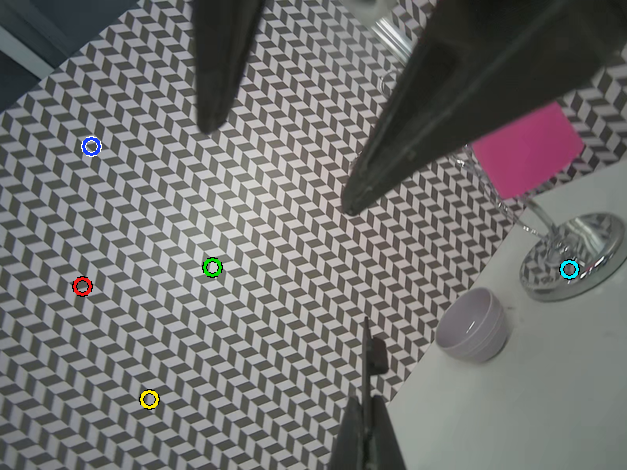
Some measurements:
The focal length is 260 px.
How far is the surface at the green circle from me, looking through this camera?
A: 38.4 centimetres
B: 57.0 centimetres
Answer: B: 57.0 centimetres
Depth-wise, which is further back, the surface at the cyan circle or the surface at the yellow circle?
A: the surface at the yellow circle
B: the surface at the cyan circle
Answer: A: the surface at the yellow circle
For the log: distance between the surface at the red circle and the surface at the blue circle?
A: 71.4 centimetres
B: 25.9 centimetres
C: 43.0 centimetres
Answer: B: 25.9 centimetres
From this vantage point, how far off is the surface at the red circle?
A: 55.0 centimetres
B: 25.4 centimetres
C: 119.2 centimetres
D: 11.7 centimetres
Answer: A: 55.0 centimetres
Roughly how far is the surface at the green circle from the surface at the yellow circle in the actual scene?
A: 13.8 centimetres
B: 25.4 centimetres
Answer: B: 25.4 centimetres
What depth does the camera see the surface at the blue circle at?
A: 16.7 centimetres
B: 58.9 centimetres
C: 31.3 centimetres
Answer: B: 58.9 centimetres
